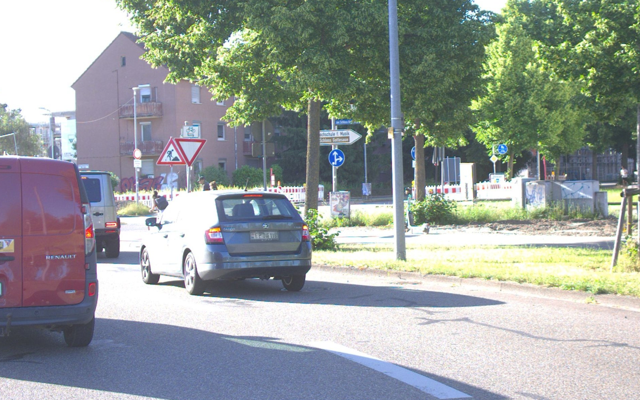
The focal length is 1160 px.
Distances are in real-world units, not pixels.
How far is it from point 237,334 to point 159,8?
1267cm

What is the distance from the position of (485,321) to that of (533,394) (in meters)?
3.98

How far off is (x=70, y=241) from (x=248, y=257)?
5.49 meters

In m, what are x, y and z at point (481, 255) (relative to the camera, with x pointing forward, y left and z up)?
(20.08, -2.81, -0.96)

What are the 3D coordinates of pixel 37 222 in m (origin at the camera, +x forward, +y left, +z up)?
(9.64, 2.35, -0.18)

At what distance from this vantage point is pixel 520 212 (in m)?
36.1

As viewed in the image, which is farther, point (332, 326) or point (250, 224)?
point (250, 224)

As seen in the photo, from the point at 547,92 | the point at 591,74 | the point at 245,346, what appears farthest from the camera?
the point at 547,92

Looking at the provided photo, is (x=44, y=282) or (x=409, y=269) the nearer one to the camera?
(x=44, y=282)

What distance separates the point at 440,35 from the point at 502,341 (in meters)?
13.4

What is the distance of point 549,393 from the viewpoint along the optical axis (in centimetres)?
818

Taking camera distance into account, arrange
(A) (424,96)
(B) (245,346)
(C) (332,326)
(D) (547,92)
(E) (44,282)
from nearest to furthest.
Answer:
(E) (44,282) < (B) (245,346) < (C) (332,326) < (A) (424,96) < (D) (547,92)

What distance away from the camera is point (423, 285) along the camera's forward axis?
16.7m

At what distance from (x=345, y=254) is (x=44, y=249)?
40.1 feet

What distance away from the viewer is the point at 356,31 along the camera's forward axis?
2187 cm

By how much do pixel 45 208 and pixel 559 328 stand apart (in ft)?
17.1

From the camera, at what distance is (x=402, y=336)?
11.1 meters

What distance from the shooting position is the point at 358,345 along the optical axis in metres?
10.6

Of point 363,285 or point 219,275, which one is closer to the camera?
point 219,275

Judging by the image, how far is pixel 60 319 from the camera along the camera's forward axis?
9.64 meters

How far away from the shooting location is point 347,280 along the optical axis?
17.7 meters

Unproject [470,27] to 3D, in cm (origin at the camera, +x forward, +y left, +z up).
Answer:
(2320, -301, 344)

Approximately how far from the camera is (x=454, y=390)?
8213mm
